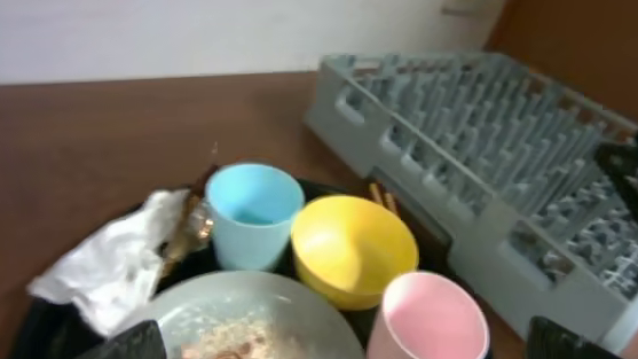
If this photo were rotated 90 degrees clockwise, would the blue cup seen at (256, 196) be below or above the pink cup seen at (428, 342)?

above

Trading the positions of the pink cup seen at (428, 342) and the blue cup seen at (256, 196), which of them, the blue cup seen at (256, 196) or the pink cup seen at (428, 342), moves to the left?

the pink cup

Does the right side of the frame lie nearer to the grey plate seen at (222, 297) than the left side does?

no

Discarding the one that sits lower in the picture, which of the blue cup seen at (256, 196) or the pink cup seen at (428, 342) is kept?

the blue cup

